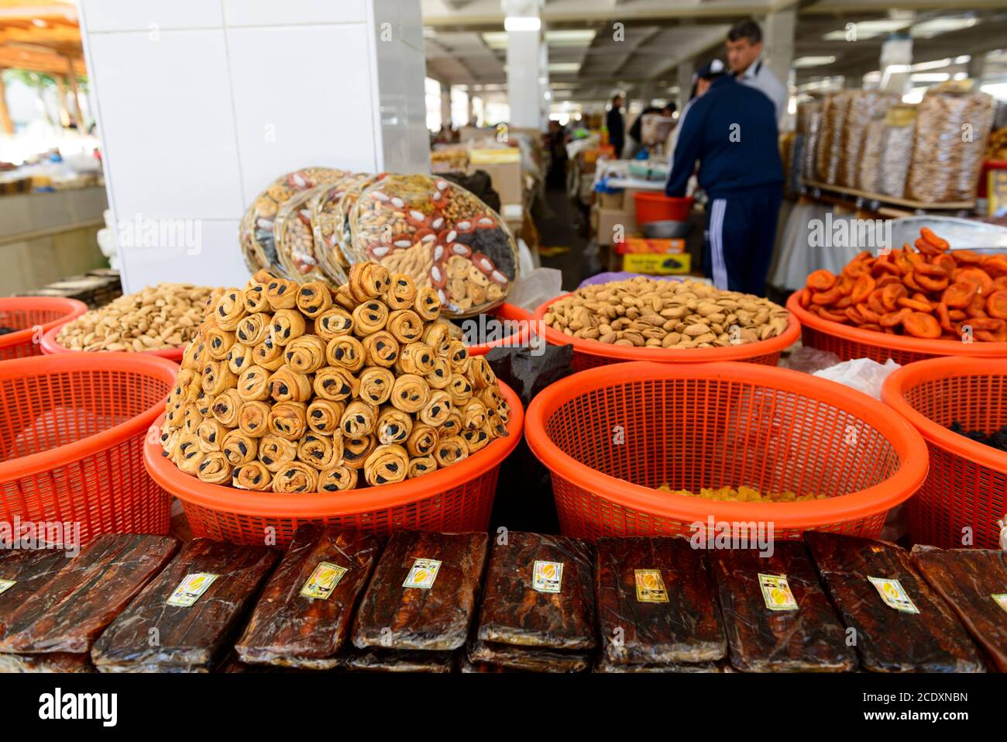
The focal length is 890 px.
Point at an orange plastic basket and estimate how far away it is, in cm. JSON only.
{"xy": [718, 450], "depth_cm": 123.0}
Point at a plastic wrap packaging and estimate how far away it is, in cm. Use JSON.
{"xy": [185, 611], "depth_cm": 79.4}
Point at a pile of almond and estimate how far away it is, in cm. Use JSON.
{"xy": [665, 315], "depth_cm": 132.4}
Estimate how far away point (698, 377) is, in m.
1.20
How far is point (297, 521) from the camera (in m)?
0.90
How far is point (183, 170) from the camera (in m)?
1.75
